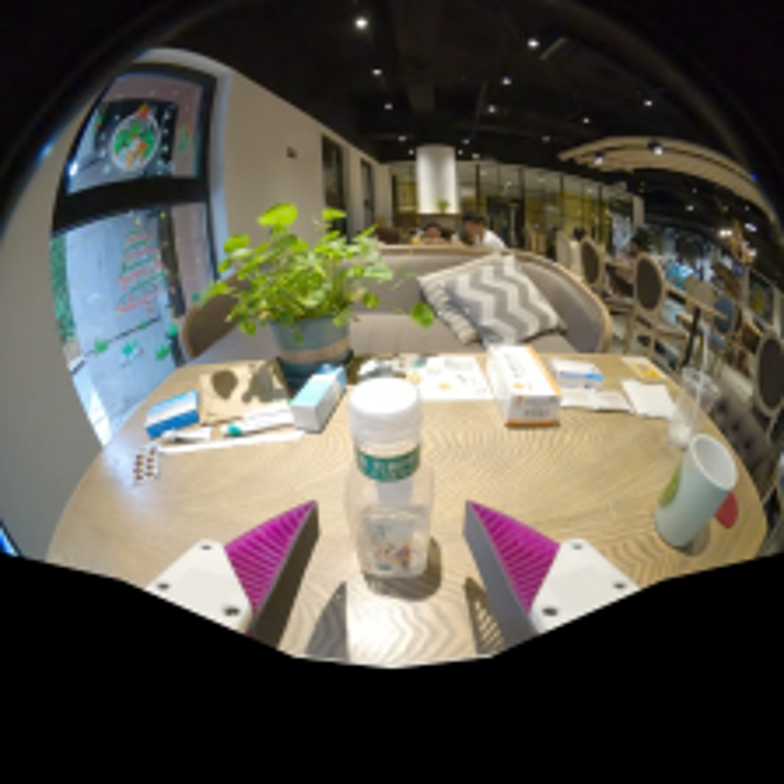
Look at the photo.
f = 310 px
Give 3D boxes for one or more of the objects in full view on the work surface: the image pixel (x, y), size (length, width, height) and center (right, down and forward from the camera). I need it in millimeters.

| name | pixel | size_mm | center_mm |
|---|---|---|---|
| clear plastic bottle | [390, 495] | [53, 49, 161] | [0, 76, 195] |

